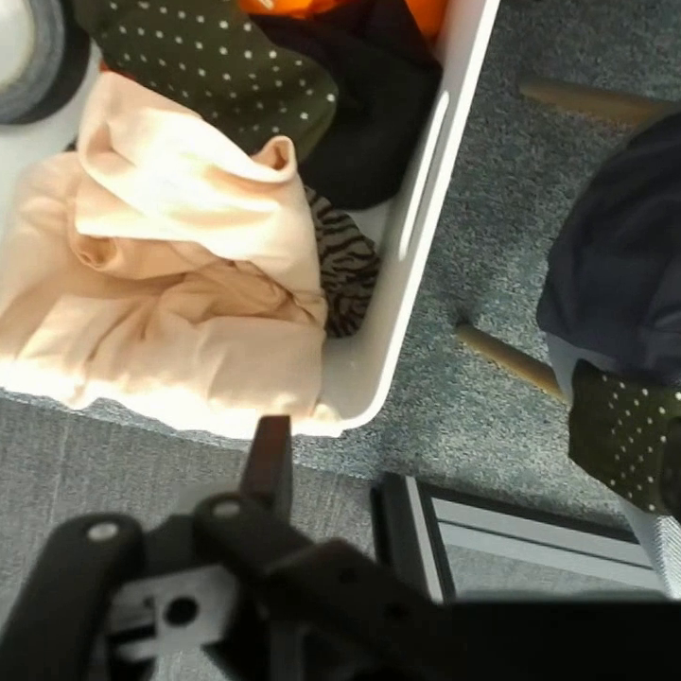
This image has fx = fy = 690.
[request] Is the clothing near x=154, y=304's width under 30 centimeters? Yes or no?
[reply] yes
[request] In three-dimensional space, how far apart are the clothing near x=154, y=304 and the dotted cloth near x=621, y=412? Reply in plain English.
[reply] I get 31 centimeters.
